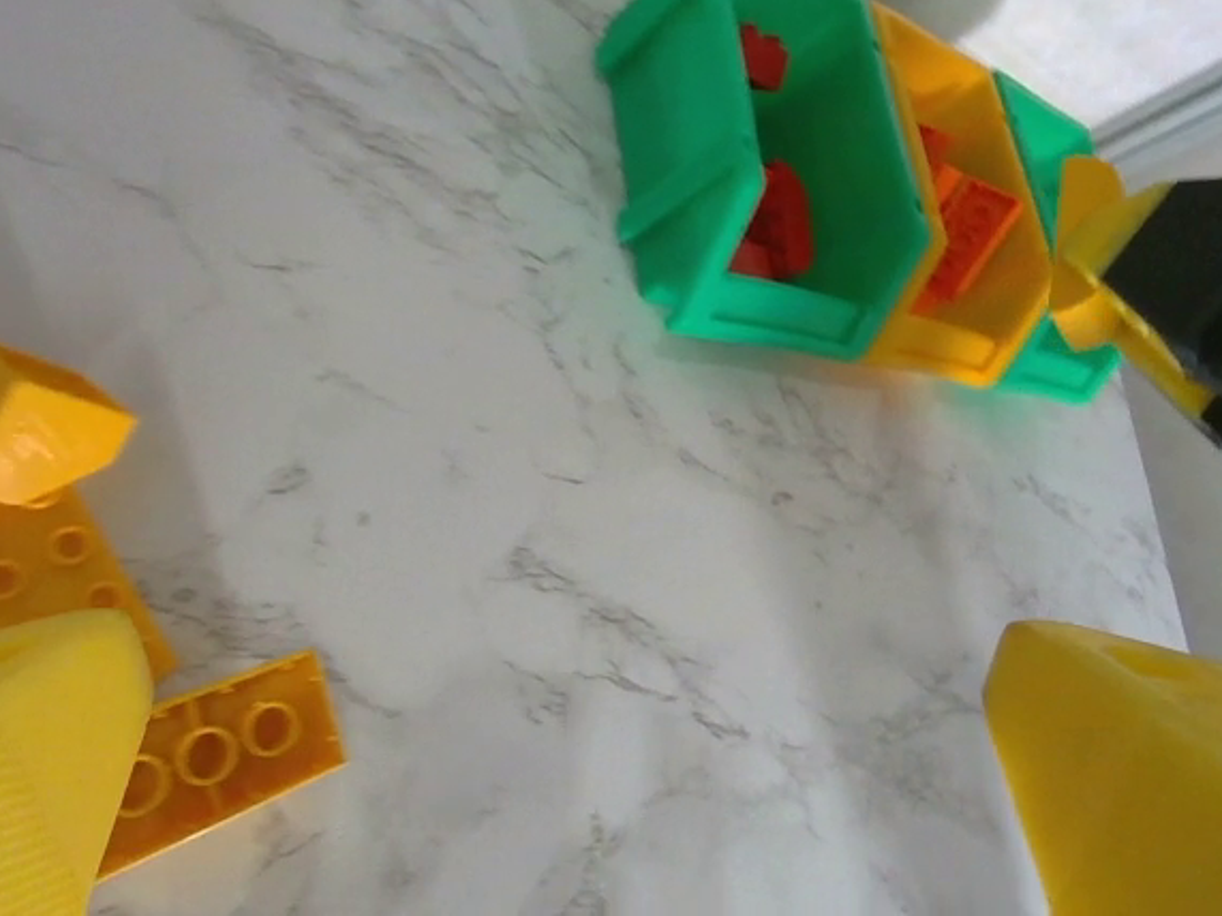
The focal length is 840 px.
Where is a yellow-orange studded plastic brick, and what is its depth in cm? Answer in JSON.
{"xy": [240, 743], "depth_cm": 20.8}
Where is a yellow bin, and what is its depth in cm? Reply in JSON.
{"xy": [968, 339], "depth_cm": 43.8}
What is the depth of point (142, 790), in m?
0.192
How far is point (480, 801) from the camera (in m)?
0.259
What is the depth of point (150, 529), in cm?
22.9
